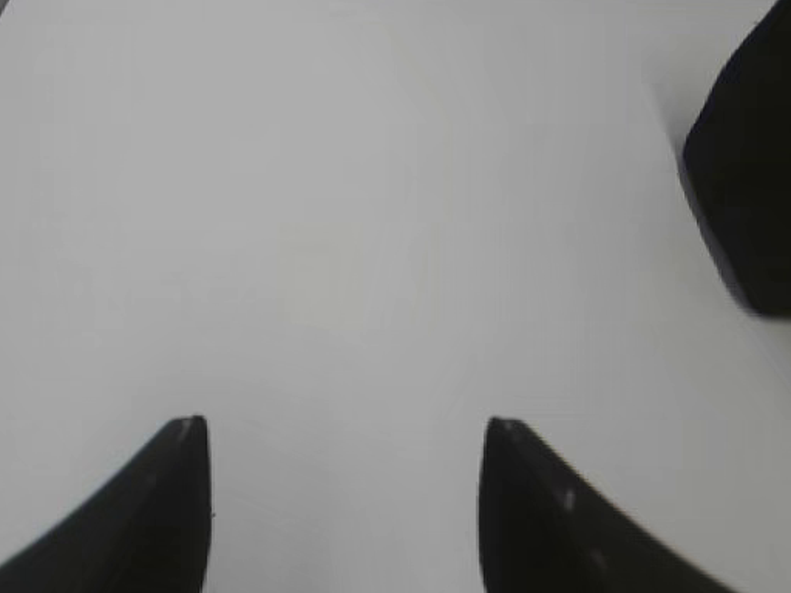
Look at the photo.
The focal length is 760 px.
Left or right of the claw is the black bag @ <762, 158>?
Right
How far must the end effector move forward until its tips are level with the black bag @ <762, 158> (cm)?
30.5 cm
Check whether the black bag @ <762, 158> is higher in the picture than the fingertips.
Yes
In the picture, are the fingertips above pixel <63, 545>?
Yes
